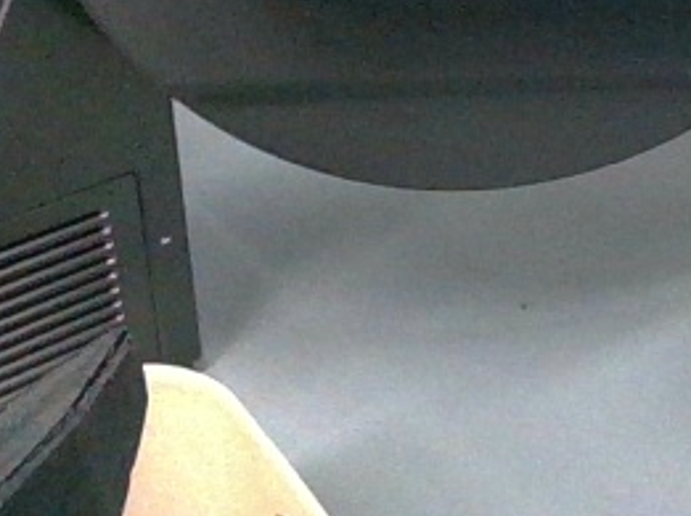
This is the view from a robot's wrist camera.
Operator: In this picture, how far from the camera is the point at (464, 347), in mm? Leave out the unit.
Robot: 876
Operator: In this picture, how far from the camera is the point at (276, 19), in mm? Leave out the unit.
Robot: 545
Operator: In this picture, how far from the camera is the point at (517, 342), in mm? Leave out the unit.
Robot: 878
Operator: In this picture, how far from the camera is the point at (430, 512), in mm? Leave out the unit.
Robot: 740
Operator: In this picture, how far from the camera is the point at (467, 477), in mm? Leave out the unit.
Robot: 763
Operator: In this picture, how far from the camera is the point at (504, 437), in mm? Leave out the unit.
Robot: 793
